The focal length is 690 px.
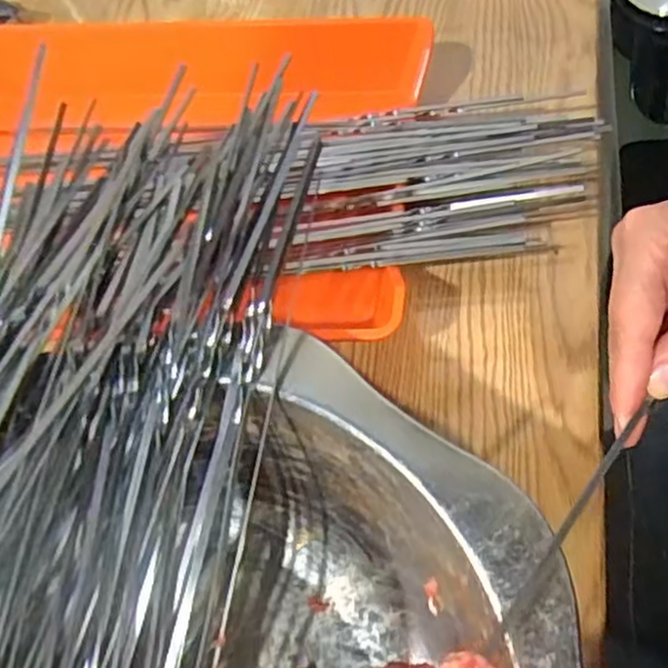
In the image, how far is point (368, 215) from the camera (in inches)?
16.04

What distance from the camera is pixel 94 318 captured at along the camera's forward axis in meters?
0.340

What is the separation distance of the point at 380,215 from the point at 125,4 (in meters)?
0.337

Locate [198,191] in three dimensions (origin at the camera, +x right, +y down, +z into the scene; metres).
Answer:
(-0.057, -0.068, 0.343)

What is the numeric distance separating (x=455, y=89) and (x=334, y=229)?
0.495ft

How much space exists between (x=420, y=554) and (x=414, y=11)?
414 millimetres

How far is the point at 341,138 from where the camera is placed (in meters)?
0.437

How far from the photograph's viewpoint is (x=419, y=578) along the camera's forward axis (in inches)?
12.08

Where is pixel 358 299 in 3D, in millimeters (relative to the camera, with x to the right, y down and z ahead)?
(18, -21, 403)

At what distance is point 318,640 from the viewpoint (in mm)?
335

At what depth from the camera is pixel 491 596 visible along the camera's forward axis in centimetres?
25.6

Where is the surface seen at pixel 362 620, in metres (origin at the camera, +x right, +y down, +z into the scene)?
(0.018, 0.125, 0.331)

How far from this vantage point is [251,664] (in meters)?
0.339

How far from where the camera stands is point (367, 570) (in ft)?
1.096

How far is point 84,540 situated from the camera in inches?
12.65
